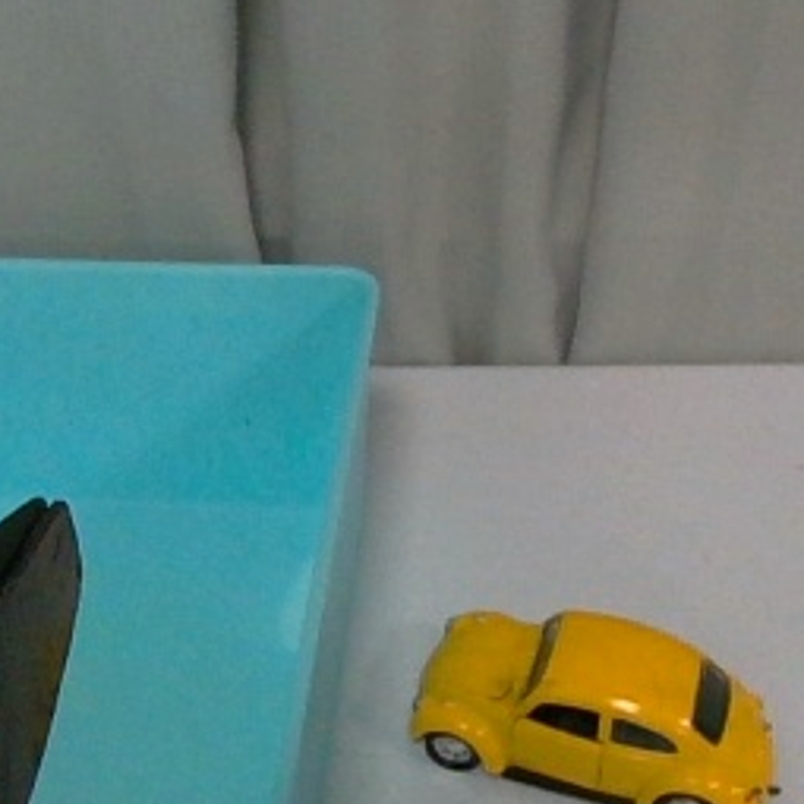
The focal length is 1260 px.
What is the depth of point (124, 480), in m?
0.463
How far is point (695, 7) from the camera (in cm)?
43.9
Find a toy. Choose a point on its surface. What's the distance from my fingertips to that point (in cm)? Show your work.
Where the fingertips would meet: pixel (560, 510), depth ≈ 10.2 cm
Toy: pixel (600, 707), depth ≈ 34.7 cm
Forward = object depth - fingertip depth = 34.7 - 10.2 = 24.5 cm
Right of the fingertips ≈ 3.3 cm
Down from the fingertips ≈ 10.6 cm
Straight-line distance = √(forward² + right² + down²) = √(24.5² + 3.3² + 10.6²) = 26.9 cm
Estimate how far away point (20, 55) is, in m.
0.447
